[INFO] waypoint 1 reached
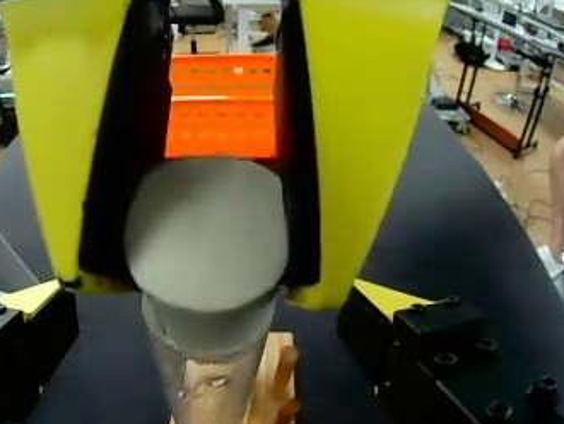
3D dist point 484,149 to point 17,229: 2381mm
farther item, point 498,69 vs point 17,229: Point 498,69
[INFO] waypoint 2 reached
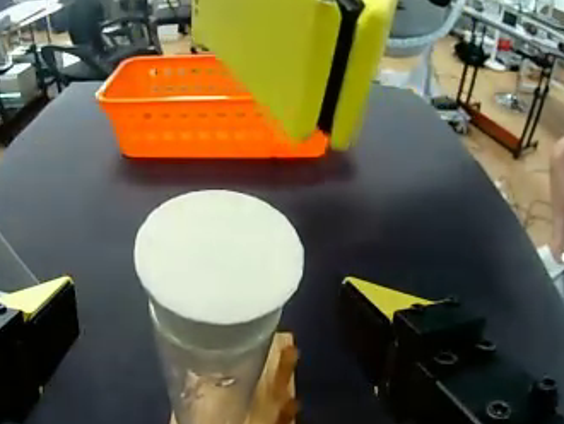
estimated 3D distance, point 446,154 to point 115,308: 468mm
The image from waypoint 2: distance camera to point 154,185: 394mm
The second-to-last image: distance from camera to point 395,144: 71mm
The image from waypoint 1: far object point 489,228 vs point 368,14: Point 489,228
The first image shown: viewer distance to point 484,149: 2048mm
